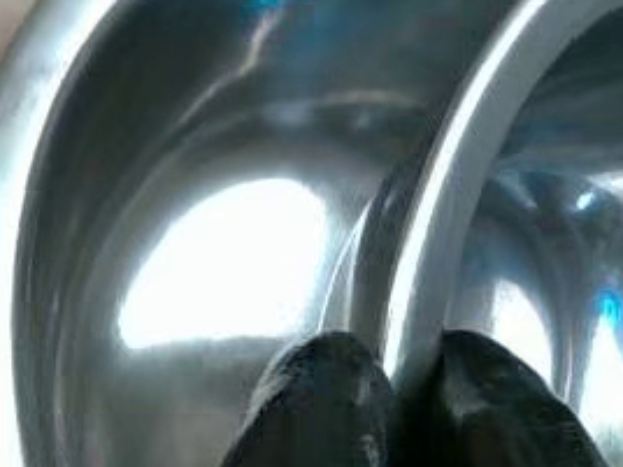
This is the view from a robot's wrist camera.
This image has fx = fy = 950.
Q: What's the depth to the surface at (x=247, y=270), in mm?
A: ~161 millimeters
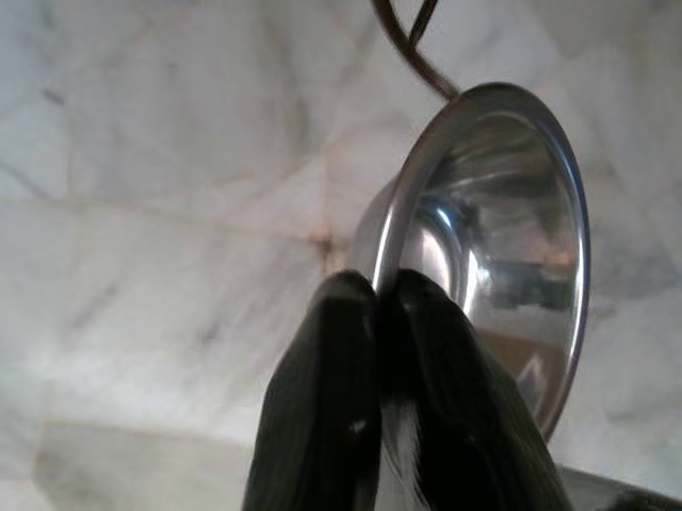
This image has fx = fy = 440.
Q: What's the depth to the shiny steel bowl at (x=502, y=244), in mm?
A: ~185 millimeters
